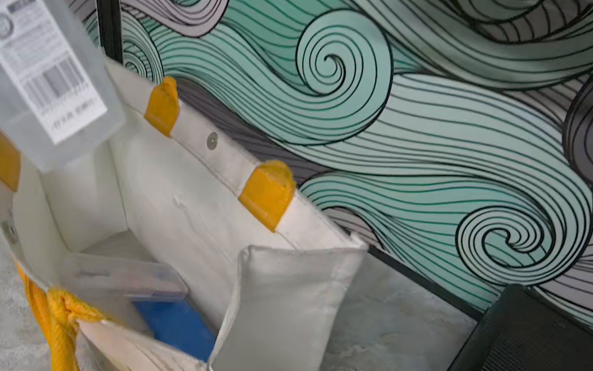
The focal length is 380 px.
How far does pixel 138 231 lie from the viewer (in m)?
0.419

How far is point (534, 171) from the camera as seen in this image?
487 millimetres

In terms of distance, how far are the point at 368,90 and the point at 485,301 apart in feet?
0.979

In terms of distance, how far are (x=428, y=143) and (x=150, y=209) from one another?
0.348 meters

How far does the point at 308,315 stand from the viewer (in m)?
0.258

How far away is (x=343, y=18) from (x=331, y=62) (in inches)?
1.95

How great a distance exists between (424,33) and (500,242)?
24.7cm

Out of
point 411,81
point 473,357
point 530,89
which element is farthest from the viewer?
point 411,81

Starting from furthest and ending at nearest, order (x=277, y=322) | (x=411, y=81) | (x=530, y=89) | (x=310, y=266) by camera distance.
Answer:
(x=411, y=81), (x=530, y=89), (x=277, y=322), (x=310, y=266)

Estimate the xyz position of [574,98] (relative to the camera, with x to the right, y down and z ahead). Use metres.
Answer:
(0.255, -0.071, 0.451)

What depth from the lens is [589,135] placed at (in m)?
0.455

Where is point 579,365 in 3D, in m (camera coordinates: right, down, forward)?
(0.284, 0.179, 0.453)

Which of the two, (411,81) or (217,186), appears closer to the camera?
(217,186)

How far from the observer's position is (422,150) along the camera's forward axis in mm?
534

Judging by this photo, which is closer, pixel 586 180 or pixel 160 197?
pixel 160 197

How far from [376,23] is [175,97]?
276 millimetres

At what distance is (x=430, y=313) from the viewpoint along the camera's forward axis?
52.3cm

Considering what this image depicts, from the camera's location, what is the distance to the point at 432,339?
49.4cm

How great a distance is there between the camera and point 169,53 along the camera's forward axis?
686mm

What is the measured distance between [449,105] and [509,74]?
5.9 cm

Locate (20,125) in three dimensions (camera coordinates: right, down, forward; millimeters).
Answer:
(-104, -22, 129)

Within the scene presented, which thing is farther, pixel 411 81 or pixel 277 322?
pixel 411 81

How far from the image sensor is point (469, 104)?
0.494m
